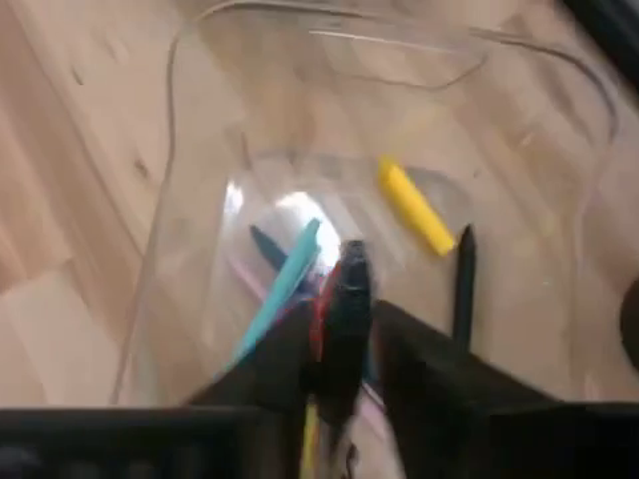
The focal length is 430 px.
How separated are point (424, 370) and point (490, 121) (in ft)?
0.818

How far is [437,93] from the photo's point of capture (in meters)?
0.283

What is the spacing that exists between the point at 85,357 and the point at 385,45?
26.4 centimetres

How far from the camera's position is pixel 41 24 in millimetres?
272

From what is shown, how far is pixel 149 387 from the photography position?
227mm

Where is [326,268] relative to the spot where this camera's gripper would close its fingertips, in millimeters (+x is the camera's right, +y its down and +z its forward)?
(-2, -3, 141)

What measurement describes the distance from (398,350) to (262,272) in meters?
0.171

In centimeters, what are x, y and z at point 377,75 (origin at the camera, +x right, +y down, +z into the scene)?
(3.7, -10.7, 28.3)

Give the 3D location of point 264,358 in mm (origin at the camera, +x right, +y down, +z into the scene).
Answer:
(-9, 20, 72)

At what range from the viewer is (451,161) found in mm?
273

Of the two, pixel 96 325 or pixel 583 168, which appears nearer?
pixel 96 325

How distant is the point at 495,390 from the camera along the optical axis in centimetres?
6.2

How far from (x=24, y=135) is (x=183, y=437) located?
0.945 feet

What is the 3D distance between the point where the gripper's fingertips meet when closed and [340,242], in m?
0.146

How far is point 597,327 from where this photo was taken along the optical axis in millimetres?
256

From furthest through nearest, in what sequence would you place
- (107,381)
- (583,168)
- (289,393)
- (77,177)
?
1. (583,168)
2. (77,177)
3. (107,381)
4. (289,393)

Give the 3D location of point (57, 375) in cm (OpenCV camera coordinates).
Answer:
(-14.1, 7.4, 22.4)

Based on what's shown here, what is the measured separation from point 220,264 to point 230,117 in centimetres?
9.3

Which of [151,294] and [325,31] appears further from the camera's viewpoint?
[325,31]

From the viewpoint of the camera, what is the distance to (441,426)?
0.066 m

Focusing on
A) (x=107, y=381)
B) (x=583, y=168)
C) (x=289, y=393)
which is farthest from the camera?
(x=583, y=168)

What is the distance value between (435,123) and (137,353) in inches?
8.86

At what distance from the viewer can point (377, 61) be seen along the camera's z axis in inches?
11.21

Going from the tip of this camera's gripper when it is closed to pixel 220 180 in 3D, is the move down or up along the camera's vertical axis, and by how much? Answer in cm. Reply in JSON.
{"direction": "up", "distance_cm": 5.5}

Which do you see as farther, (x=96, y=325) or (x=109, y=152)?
(x=109, y=152)

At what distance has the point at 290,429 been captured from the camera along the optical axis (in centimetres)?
6.4

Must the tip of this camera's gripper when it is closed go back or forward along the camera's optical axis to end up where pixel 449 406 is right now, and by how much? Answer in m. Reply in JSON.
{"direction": "back", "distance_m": 0.047}
